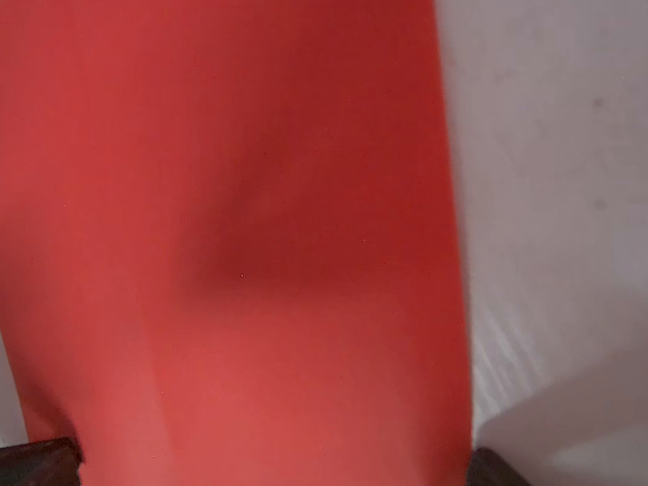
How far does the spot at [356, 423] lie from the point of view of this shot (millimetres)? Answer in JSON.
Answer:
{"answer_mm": 115}
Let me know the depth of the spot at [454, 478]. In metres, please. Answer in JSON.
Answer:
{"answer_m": 0.107}
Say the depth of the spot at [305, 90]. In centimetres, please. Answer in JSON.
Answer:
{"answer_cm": 9.9}
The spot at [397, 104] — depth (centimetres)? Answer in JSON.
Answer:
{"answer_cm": 9.2}
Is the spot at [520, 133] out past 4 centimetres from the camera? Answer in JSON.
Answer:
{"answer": true}
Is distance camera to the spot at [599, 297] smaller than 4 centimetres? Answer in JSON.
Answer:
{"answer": false}
